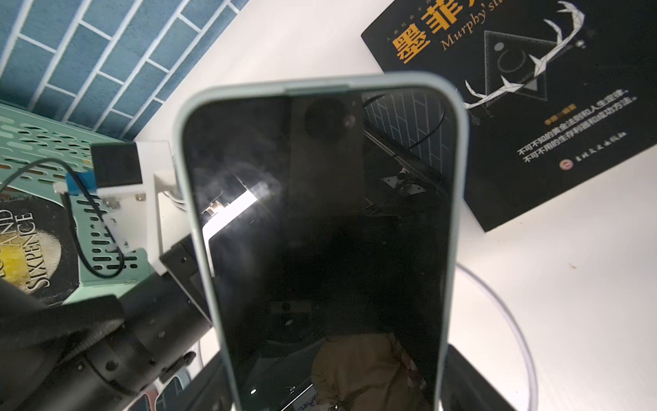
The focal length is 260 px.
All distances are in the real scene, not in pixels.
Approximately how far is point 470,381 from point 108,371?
0.19 meters

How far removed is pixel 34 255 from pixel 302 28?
1.502 ft

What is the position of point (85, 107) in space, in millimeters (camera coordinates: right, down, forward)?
(-430, -161, 453)

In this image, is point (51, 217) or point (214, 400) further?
point (51, 217)

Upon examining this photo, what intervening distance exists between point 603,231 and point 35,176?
1.995ft

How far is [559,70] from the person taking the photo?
18.1 centimetres

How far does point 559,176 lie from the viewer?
175 millimetres

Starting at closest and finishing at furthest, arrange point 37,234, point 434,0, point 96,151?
1. point 96,151
2. point 434,0
3. point 37,234

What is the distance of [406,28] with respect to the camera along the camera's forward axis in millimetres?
244

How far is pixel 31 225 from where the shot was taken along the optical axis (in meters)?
0.35

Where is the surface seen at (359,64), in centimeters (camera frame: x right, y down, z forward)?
(3.4, -14.0, 27.6)

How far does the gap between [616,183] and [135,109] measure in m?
0.66

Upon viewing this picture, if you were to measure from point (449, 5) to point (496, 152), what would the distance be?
0.431 feet

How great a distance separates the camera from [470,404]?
70 millimetres

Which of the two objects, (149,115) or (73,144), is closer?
(73,144)

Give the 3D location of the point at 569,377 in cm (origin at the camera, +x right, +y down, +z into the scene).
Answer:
(15.5, 10.3, 16.6)

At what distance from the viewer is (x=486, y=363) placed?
0.614 ft

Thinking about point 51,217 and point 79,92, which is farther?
point 79,92

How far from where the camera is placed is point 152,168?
18.7 centimetres

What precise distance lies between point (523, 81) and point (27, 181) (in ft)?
1.88

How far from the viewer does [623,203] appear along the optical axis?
16.3cm

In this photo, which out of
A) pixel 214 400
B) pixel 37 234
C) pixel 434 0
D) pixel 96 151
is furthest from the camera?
pixel 37 234

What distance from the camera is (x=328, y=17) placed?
0.31 meters
